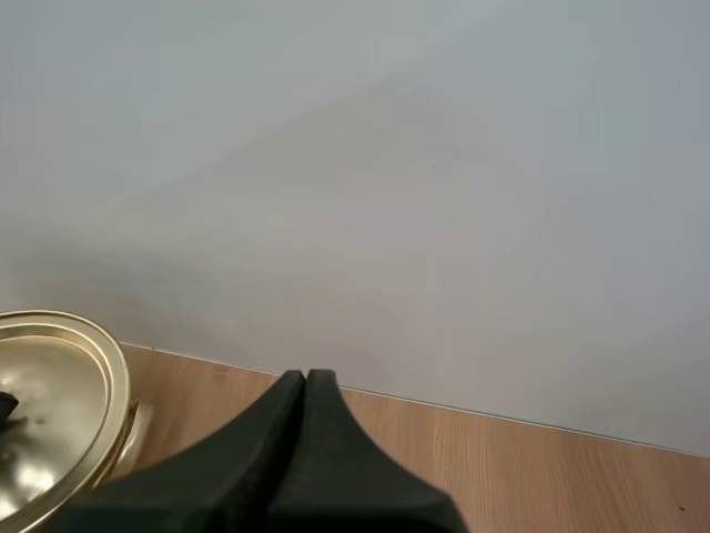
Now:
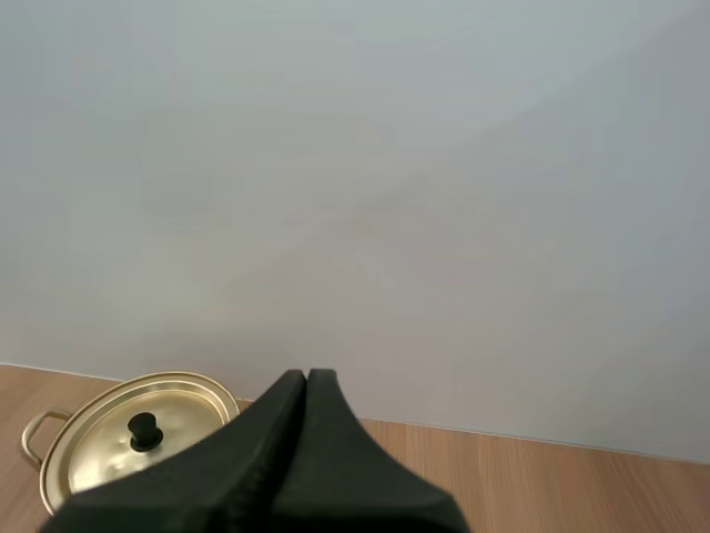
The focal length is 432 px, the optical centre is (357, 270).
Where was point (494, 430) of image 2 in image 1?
[455, 401]
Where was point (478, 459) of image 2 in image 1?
[432, 435]
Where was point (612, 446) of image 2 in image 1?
[585, 429]
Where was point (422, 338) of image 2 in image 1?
[381, 299]
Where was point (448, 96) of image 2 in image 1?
out of view
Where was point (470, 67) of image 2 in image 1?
out of view
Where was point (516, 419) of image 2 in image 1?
[483, 394]
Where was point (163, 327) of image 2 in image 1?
[25, 247]
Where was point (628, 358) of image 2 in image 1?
[641, 351]
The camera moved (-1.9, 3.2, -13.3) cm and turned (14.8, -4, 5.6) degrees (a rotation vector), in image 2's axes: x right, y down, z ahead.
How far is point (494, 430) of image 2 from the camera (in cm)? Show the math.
Match in image 1: (455, 401)
Lens distortion: small
Without the rotation = (455, 401) rotated by (-14.8, 4, -5.6) degrees = (522, 527)
Disparity in y = 527 − 430 = 97 px
Pixels from centre = 527 − 270 = 257 px
Depth = (focal length × move down − pixels from centre × move ahead) / disparity = (432 × 3.2 − 257 × (-13.3)) / 97 = (1382.4 − (-3418.1)) / 97 = 4800.5 / 97 = 49.5 cm
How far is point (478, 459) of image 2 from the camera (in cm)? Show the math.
Match in image 1: (432, 435)
Lens distortion: small
Without the rotation = (432, 435) rotated by (-14.8, 4, -5.6) degrees = (502, 573)
Disparity in y = 573 − 459 = 114 px
Pixels from centre = 573 − 270 = 303 px
Depth = (focal length × move down − pixels from centre × move ahead) / disparity = (432 × 3.2 − 303 × (-13.3)) / 114 = (1382.4 − (-4029.9)) / 114 = 5412.3 / 114 = 47.5 cm
